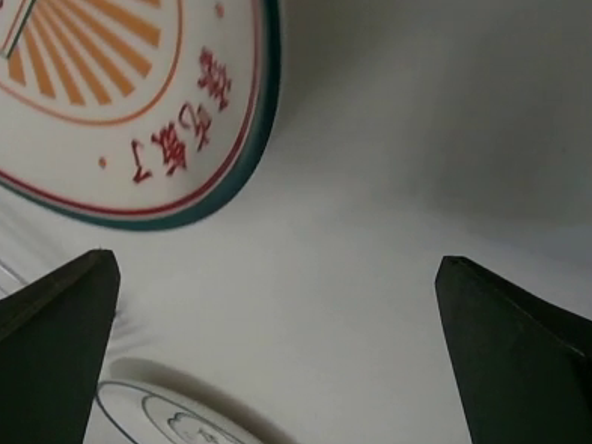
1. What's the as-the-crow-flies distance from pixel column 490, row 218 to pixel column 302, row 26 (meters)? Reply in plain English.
The direct distance between pixel column 490, row 218 and pixel column 302, row 26 works out to 0.069 meters.
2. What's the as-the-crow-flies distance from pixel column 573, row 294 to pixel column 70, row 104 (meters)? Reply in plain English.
The direct distance between pixel column 573, row 294 and pixel column 70, row 104 works out to 0.170 meters.
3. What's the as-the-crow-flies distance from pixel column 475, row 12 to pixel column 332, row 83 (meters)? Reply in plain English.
The direct distance between pixel column 475, row 12 and pixel column 332, row 83 works out to 0.041 meters.
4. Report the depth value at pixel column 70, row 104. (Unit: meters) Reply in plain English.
The depth of pixel column 70, row 104 is 0.203 meters.
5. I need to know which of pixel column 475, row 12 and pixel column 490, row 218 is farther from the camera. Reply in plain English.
For pixel column 475, row 12 versus pixel column 490, row 218, the deeper object is pixel column 490, row 218.
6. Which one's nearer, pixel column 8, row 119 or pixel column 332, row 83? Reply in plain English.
Measured from the camera, the closer of pixel column 8, row 119 and pixel column 332, row 83 is pixel column 332, row 83.
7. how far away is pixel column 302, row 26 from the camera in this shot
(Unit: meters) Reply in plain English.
Measured from the camera, pixel column 302, row 26 is 0.138 meters away.
